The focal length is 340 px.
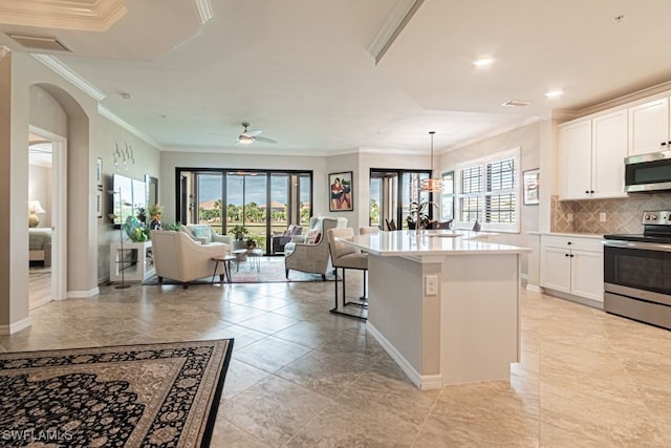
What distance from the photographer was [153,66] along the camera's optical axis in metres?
3.65

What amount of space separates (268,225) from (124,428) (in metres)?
7.08

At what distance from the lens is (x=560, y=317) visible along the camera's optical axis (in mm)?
3732

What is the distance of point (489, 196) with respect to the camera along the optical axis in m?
6.52

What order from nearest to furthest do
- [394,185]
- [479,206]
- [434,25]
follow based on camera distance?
[434,25], [479,206], [394,185]

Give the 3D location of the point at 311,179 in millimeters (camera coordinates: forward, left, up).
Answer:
(8750, 615, 1147)

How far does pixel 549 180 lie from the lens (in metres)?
4.82

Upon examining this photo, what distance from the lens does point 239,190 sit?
863 centimetres

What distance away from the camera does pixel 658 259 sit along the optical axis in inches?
132

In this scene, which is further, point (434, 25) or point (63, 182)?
point (63, 182)

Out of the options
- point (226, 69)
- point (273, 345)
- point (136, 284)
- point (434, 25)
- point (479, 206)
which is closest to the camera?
point (434, 25)

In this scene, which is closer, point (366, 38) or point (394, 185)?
point (366, 38)

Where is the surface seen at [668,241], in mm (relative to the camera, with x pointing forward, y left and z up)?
(3260, -3231, -173)

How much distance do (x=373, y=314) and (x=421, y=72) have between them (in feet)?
7.89

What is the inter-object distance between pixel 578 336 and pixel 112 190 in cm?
648

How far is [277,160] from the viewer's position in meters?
8.57

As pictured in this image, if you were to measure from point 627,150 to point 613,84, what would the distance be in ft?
2.54

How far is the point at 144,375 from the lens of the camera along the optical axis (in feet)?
7.63

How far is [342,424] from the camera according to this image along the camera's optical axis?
1.80 metres

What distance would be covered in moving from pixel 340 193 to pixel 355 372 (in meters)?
6.34

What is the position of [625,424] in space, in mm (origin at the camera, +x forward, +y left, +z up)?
(1821, -1572, -1086)

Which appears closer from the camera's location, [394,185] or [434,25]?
[434,25]

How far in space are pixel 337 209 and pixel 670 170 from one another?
20.1 ft
